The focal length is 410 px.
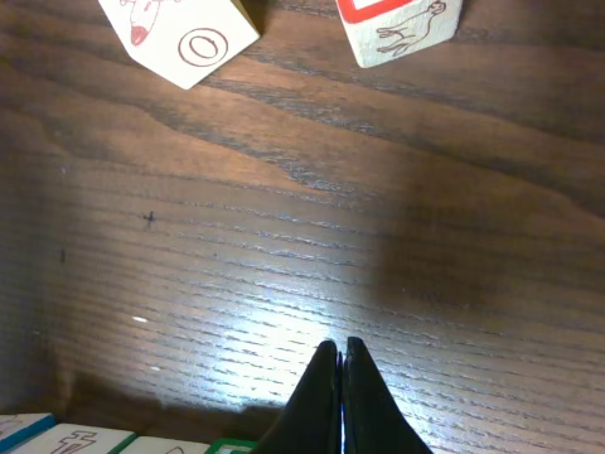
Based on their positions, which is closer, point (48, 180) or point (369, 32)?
point (369, 32)

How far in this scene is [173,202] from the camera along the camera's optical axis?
0.142 meters

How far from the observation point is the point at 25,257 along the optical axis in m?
0.158

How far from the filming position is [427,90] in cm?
11.9

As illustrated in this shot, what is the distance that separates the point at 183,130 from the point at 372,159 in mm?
64

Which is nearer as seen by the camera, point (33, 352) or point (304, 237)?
point (304, 237)

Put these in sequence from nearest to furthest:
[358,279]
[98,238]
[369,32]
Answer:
[369,32] < [358,279] < [98,238]

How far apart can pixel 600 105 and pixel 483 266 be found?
5.5 cm

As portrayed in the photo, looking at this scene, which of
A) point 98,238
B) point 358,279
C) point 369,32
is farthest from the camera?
point 98,238

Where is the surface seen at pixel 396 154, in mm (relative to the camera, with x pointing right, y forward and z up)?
(29, 122, 22)

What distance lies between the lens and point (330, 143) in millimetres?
127

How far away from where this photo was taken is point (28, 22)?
15.5 centimetres

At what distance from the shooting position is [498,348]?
11.6cm

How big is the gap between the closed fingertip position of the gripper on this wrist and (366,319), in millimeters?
34

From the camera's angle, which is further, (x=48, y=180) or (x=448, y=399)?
(x=48, y=180)

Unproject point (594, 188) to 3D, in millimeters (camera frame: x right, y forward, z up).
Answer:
(82, 108, 11)

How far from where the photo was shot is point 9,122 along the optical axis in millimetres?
159

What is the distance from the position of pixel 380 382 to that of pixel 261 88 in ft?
0.322

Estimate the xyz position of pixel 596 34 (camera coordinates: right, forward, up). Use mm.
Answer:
(82, 106, 54)

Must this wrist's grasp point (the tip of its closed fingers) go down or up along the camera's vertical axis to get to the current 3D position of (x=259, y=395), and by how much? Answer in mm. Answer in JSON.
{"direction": "down", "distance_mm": 21}

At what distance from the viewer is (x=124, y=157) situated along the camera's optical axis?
146mm

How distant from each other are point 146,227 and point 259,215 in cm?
4.1

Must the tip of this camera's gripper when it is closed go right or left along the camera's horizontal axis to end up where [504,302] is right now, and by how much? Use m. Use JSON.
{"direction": "right", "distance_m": 0.052}

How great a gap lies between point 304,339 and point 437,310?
0.140 ft

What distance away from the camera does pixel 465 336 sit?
11.8 cm

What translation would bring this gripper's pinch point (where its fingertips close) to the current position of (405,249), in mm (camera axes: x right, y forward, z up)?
(24, 27, 28)
